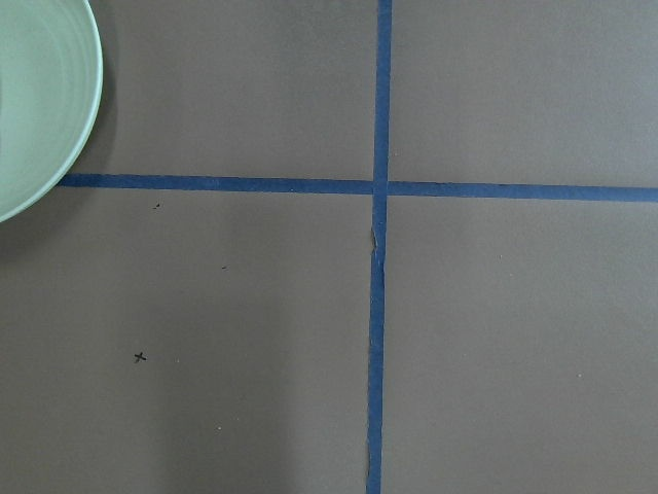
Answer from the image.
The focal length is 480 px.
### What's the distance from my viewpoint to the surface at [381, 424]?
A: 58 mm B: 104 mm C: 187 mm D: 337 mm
D: 337 mm

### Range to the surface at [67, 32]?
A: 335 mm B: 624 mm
A: 335 mm

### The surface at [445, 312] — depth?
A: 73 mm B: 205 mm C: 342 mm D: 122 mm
C: 342 mm

